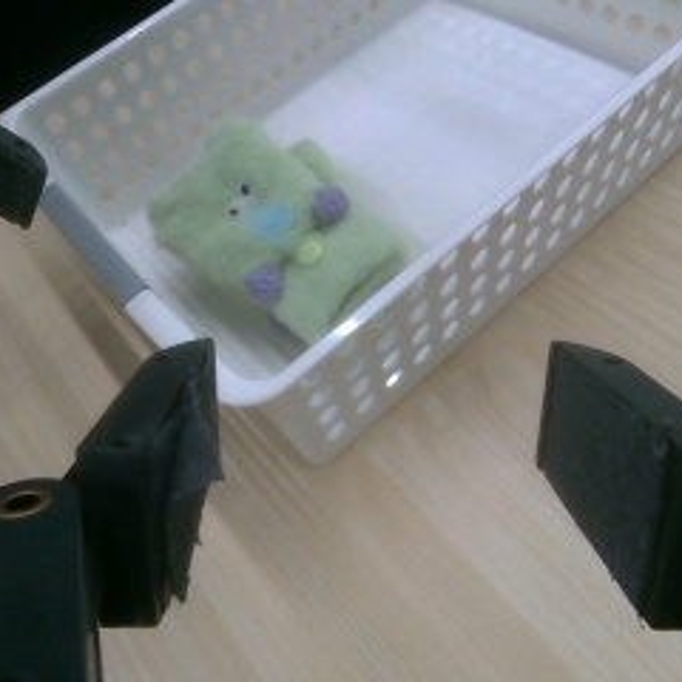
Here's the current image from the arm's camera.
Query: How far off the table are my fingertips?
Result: 5.3in
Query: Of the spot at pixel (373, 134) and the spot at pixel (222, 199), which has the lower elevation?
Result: the spot at pixel (373, 134)
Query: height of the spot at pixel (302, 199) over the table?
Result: 2.0in
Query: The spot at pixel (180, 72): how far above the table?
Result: 2.0in
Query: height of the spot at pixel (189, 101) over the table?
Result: 1.4in
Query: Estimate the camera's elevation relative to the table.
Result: 9.2in
